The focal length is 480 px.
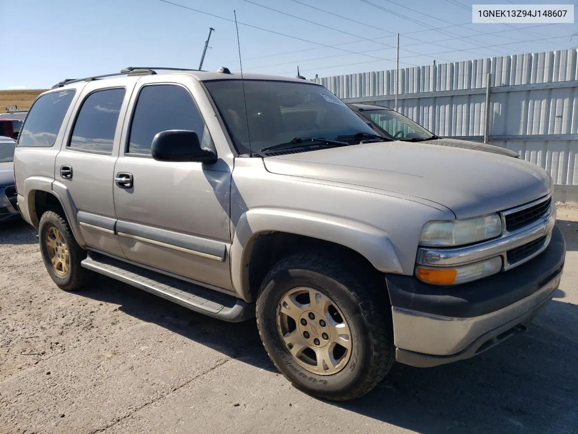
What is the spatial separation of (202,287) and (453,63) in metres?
8.50

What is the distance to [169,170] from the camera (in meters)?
3.36

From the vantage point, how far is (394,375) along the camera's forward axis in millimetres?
3135

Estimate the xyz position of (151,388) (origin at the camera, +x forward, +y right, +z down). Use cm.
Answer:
(307, -89, 111)

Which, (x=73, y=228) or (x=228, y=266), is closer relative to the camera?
(x=228, y=266)

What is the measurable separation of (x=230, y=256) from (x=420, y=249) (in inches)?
49.9

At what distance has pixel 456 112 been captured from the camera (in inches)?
402

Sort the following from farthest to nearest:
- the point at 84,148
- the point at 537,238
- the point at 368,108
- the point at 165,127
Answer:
the point at 368,108 → the point at 84,148 → the point at 165,127 → the point at 537,238

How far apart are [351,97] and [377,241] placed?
10.3m

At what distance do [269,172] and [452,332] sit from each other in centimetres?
135

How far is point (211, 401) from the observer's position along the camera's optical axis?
2900 mm

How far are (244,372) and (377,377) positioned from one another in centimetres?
104

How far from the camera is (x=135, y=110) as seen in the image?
382cm

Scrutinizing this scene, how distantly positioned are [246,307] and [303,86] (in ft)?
6.56

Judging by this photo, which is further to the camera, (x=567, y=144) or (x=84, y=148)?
(x=567, y=144)

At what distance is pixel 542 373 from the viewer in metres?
3.11

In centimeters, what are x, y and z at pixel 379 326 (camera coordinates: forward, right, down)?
(247, 47, 57)

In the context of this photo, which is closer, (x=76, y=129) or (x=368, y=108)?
(x=76, y=129)

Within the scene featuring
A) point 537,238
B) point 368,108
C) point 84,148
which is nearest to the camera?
point 537,238

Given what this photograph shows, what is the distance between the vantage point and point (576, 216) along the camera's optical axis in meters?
7.88

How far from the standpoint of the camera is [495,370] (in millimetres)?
3156

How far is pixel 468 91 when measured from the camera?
32.3ft

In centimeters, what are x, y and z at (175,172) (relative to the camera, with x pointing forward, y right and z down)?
(332, -79, -31)
